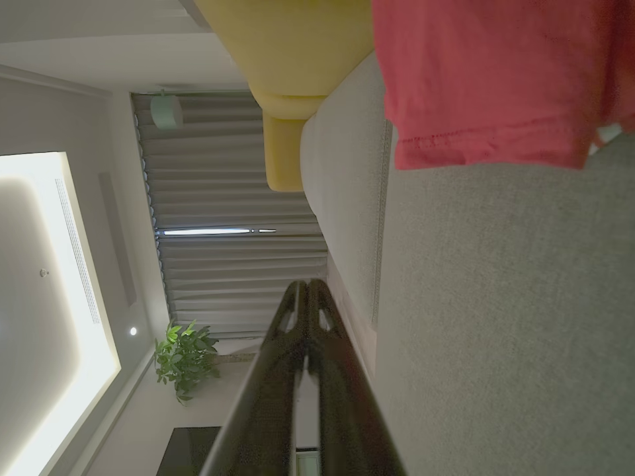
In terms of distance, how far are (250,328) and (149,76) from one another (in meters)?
3.008

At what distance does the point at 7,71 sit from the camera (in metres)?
1.957

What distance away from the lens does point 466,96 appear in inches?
5.95

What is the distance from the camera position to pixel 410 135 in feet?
0.617

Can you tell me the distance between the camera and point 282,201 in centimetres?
380.5

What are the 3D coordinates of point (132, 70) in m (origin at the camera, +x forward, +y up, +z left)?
(2.303, 1.180, 1.301)

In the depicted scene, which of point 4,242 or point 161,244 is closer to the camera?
point 4,242

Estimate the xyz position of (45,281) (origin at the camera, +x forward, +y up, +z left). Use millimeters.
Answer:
(2602, -367, 2302)

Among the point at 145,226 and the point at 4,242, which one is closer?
the point at 4,242

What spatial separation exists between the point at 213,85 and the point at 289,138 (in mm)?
1032

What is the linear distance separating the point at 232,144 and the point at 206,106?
44.3cm

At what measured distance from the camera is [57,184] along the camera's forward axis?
8.753 feet

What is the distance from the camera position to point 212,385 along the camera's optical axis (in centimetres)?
342.5

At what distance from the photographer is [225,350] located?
13.093 feet

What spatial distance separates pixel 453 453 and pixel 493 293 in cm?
12.3

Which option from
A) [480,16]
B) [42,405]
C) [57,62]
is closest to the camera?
[480,16]

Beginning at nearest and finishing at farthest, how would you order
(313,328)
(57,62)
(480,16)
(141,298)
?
(313,328) → (480,16) → (57,62) → (141,298)

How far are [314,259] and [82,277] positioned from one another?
244.5 centimetres

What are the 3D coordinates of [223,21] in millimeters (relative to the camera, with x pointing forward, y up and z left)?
(599, 386, 169)

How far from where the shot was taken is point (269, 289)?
4.111 m

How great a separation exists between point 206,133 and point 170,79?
2.824 ft

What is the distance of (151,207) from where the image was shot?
363.1 centimetres
